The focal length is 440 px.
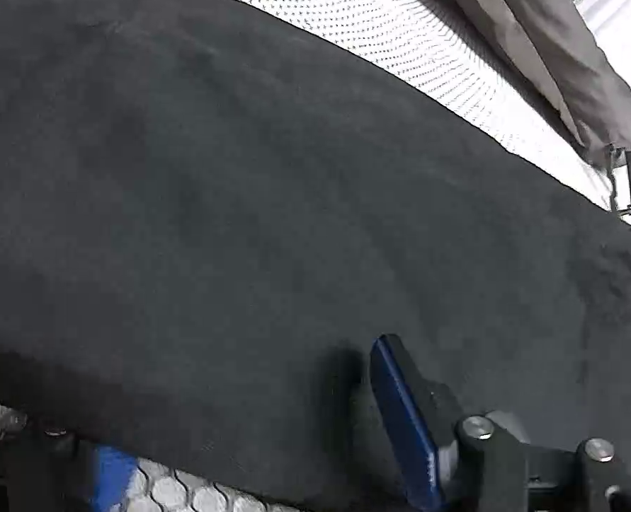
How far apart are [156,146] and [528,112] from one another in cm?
58.0

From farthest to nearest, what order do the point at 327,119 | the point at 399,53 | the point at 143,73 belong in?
the point at 399,53
the point at 327,119
the point at 143,73

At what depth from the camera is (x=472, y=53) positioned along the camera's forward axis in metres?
0.54

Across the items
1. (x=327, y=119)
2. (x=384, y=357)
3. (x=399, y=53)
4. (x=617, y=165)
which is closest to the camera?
(x=384, y=357)

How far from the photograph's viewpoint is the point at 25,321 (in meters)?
0.10

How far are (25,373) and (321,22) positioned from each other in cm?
33.8

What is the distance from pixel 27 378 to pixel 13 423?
0.058 feet

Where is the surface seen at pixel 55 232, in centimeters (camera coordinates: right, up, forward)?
(-7.8, 0.7, 11.4)

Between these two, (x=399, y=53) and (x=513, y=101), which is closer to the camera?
(x=399, y=53)

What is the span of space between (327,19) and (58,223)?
1.011ft

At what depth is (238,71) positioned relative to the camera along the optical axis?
0.20 m

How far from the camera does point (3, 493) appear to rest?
60 mm

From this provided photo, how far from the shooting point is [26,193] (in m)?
0.11

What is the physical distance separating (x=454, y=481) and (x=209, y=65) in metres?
0.19

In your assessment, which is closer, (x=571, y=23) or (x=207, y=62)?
(x=207, y=62)

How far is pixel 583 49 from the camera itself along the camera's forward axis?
20.56 inches

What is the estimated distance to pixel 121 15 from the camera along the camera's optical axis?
17.3 cm

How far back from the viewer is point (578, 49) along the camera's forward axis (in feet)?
1.70

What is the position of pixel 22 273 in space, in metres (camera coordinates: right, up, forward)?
(-0.081, -0.006, 0.101)

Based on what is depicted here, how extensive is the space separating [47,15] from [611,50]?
93.02 inches

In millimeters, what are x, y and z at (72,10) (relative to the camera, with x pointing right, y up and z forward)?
(-112, 116, 157)

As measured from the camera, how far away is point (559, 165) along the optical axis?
1.705ft

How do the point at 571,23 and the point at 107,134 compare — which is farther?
the point at 571,23
